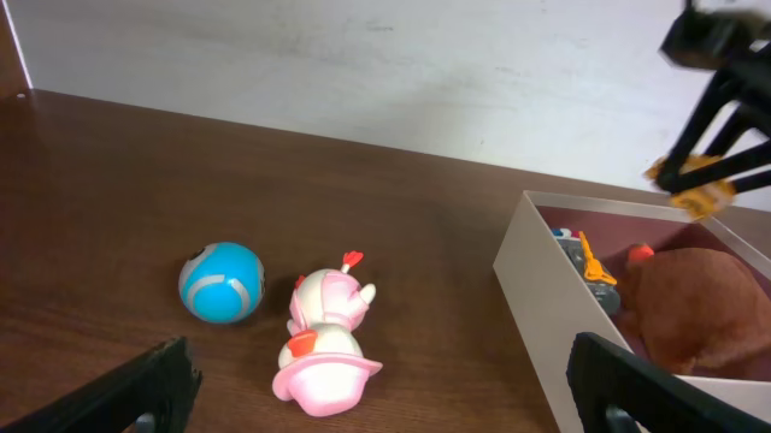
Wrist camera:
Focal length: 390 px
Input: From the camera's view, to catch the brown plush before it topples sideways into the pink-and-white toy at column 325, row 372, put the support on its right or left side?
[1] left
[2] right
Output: 1
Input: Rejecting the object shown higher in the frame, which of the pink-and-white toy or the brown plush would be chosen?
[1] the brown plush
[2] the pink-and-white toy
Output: 2
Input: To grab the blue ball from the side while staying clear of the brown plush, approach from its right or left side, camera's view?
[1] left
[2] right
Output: 1
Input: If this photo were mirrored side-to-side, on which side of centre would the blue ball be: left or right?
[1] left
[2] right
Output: 2
